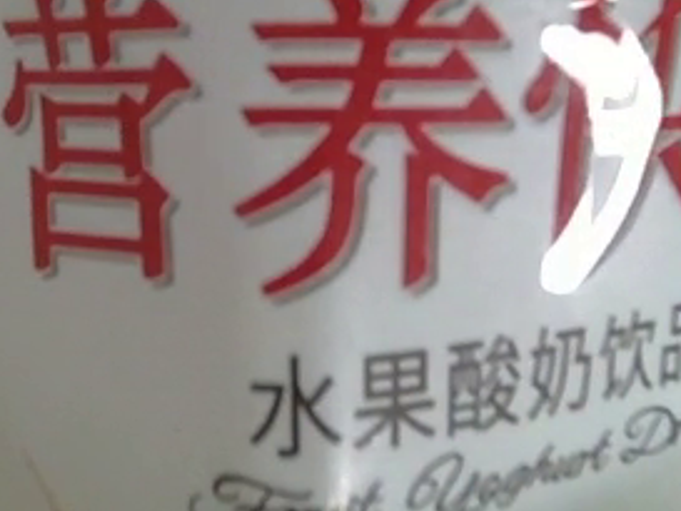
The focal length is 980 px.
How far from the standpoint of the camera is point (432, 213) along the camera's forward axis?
5.0cm

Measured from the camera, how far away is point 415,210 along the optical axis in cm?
5.0

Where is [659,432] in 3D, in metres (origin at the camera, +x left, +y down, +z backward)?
(-0.018, 0.010, -0.057)

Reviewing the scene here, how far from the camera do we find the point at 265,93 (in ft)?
0.159

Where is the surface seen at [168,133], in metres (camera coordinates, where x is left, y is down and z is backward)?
(0.009, -0.006, -0.049)

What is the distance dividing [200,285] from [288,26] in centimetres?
1.4

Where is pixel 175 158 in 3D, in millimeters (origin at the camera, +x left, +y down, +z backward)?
(8, -5, -49)

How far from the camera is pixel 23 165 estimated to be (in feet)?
0.168

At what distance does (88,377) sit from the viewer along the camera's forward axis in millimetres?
51

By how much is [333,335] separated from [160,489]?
1.2 centimetres

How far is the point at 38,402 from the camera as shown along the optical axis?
2.04 inches

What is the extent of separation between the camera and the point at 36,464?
0.052 meters

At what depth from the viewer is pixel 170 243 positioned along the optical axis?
0.049 meters

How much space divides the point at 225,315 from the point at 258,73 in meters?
0.012

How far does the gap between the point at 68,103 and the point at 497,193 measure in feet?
0.075

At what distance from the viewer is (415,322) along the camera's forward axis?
0.050m

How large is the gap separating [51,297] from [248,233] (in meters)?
0.011
